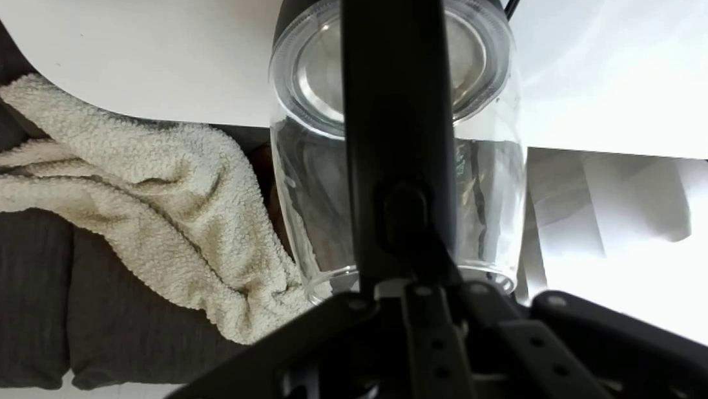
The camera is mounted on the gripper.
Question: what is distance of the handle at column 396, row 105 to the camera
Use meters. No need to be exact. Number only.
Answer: 0.16

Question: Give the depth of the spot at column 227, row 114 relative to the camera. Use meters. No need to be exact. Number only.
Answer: 0.44

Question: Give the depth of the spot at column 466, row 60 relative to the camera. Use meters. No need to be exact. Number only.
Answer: 0.27

